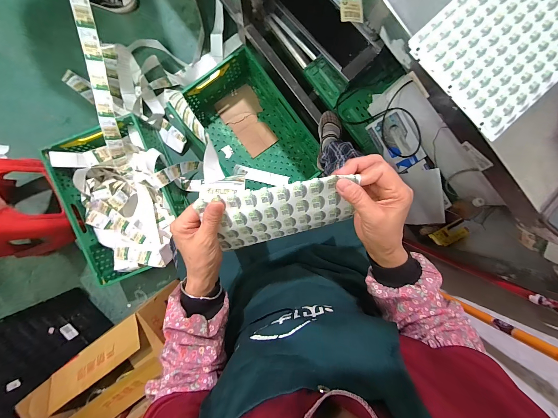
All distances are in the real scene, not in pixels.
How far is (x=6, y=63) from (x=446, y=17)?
172.1 centimetres

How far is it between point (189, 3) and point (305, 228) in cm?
132.3

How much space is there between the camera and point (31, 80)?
3.607ft

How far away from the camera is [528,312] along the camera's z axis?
54.0cm

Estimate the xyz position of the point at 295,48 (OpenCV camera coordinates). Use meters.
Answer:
(0.068, -0.664, 0.972)

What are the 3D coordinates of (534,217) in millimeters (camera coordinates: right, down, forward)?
(443, 15, 409)

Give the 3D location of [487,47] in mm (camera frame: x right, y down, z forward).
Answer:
(337, -261, 380)

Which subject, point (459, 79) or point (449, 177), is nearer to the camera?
point (459, 79)

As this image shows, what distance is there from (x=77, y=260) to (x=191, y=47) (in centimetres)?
116.0

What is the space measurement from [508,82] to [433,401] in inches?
18.63

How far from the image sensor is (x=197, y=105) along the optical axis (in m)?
1.073

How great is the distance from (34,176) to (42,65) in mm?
513

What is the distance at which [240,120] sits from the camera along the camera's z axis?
1138mm

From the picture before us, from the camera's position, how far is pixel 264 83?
1.077 meters

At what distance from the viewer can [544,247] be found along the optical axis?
16.97 inches

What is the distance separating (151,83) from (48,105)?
1.703 feet

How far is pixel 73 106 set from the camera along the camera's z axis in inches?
44.64

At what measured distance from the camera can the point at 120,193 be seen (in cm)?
98.6

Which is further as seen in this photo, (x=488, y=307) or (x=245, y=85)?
(x=245, y=85)

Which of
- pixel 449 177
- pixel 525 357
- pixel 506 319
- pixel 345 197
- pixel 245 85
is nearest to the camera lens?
pixel 345 197

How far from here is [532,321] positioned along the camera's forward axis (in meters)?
0.535

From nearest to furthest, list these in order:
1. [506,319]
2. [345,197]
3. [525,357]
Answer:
[345,197] → [525,357] → [506,319]

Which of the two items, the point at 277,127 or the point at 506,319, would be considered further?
the point at 277,127
